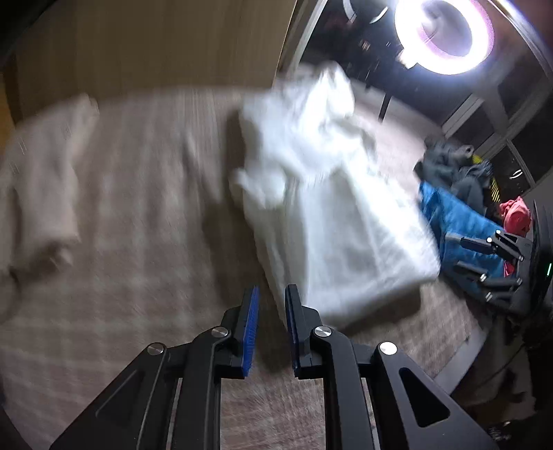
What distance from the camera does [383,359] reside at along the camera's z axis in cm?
5.8

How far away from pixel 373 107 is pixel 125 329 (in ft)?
2.18

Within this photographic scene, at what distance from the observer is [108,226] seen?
0.579 feet

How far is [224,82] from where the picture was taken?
34.0cm

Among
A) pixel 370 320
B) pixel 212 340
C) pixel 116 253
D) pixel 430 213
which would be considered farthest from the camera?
pixel 430 213

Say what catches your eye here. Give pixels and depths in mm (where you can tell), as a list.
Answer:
- ring light (446, 31)
- white shirt (328, 207)
- folded beige garment (38, 193)
- checked bed cover (138, 242): 182 mm

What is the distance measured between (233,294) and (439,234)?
0.37 meters

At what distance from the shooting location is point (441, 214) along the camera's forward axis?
0.979 feet

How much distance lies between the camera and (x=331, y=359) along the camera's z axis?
6.1 cm

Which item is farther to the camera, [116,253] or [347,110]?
[347,110]

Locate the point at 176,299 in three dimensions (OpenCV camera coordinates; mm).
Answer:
(-89, 62, 174)

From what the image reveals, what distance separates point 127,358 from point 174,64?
444mm

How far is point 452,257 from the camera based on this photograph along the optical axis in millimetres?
279

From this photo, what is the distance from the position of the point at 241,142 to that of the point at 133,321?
0.25 m

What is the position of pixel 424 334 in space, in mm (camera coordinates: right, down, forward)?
(230, 158, 238)

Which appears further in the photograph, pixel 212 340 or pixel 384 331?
pixel 384 331

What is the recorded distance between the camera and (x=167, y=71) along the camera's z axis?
27.5cm

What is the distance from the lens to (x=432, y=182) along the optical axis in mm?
371
